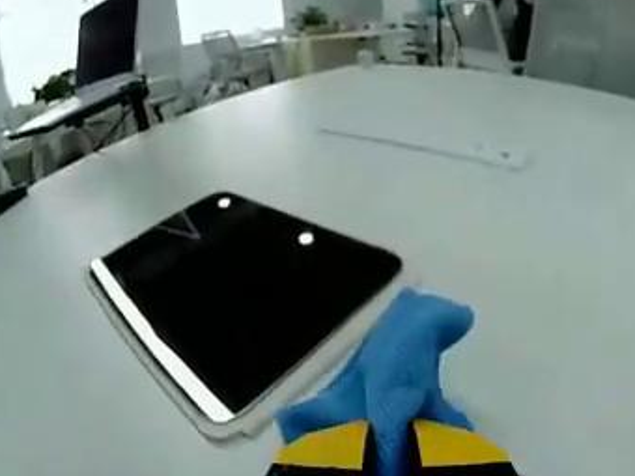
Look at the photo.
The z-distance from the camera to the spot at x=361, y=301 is 22 cm.
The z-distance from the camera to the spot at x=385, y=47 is 461 cm.
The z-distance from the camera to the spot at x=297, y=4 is 513 cm.
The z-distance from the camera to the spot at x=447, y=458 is 8 cm.
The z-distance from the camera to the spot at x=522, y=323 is 19 cm.
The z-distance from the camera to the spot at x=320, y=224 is 32 cm.
